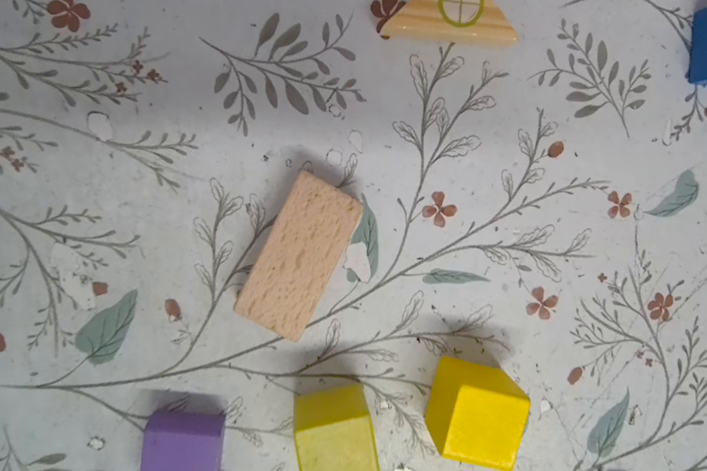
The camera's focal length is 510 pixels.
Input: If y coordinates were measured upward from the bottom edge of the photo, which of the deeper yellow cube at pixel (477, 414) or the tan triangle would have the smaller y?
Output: the deeper yellow cube
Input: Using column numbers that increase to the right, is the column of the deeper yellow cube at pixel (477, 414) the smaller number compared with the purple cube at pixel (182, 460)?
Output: no
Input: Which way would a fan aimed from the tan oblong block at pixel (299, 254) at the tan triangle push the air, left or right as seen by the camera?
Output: right
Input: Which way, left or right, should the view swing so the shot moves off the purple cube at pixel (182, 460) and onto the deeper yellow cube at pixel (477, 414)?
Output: right
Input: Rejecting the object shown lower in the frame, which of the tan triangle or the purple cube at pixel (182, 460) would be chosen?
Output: the tan triangle
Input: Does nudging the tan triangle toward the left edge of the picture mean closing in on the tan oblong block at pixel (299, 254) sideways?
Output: yes
